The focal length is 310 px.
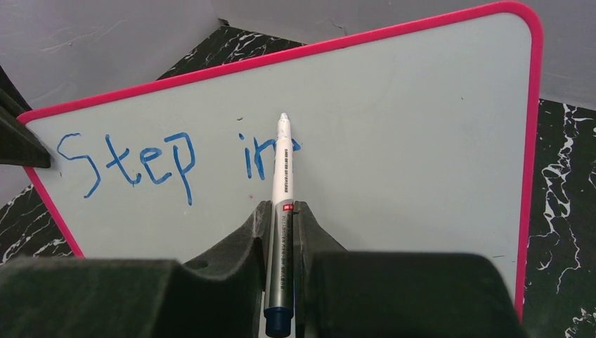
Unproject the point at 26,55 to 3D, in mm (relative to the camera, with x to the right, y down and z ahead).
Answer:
(-454, -194, 503)

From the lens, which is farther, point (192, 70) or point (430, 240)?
point (192, 70)

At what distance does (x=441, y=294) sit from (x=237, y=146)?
185mm

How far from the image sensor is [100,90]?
61.2 centimetres

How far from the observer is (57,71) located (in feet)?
1.789

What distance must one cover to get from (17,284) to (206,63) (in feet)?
2.297

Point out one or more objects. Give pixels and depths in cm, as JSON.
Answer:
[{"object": "marker barrel", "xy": [282, 169], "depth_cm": 15.1}, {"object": "blue letters", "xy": [144, 158], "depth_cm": 21.1}, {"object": "board", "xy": [407, 140], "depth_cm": 19.8}]

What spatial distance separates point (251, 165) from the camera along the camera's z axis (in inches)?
8.23

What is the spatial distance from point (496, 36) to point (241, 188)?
184 mm

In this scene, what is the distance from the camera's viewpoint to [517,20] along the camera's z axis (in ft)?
0.559

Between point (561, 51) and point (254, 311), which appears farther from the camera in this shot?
point (561, 51)

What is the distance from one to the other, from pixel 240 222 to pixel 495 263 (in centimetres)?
19.5

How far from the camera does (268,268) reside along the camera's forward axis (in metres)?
0.110

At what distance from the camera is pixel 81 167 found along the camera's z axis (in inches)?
8.43

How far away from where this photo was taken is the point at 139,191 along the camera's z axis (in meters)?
0.219

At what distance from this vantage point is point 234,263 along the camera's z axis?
0.243 ft

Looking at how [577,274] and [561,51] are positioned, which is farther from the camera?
[561,51]

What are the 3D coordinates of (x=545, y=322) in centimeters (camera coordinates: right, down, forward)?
(24.0, 14.6, 29.2)
